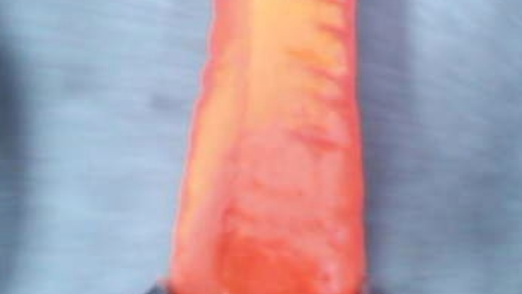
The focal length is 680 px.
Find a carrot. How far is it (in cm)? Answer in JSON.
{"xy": [264, 281], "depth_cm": 12.0}
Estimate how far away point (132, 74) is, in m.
0.180
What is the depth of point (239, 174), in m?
0.124
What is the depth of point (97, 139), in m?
0.182
